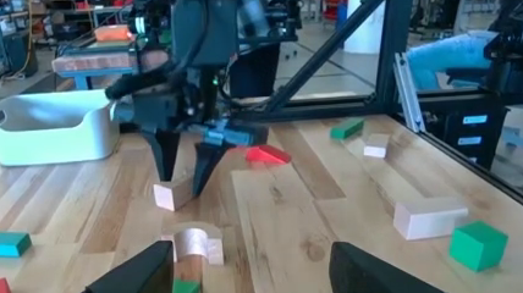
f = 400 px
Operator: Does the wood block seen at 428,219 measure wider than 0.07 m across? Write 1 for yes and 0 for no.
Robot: 0
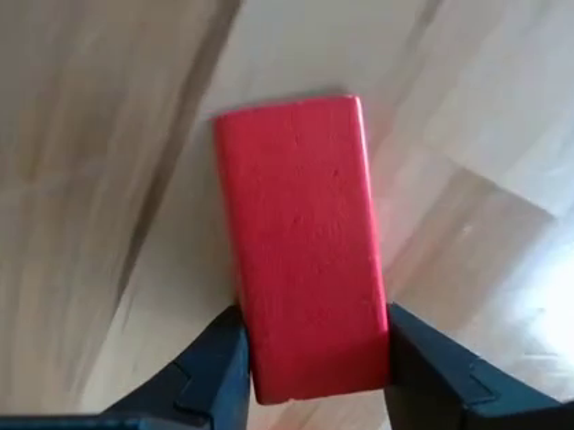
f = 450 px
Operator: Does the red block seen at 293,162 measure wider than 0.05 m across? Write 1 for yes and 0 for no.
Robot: 0
